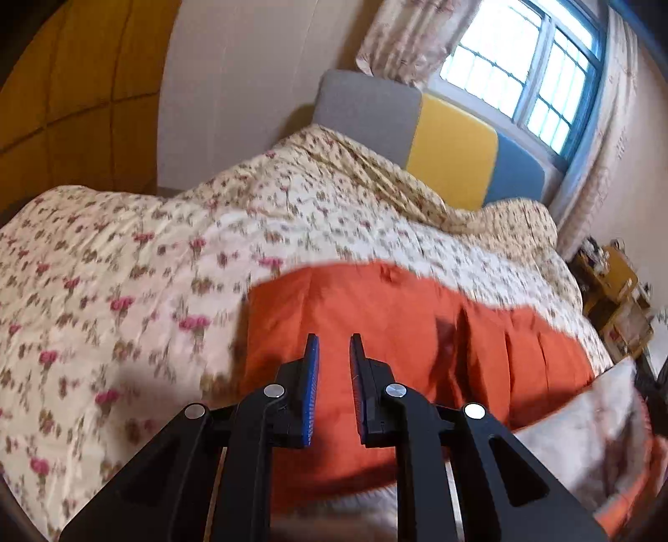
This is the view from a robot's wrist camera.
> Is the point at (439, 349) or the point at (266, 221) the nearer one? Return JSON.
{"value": "point at (439, 349)"}
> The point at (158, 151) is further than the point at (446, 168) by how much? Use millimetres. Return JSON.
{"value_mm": 300}
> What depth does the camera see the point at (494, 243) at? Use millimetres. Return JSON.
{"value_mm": 945}
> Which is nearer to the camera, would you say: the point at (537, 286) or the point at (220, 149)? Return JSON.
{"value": "point at (537, 286)"}
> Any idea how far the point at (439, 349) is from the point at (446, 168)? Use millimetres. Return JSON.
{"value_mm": 879}
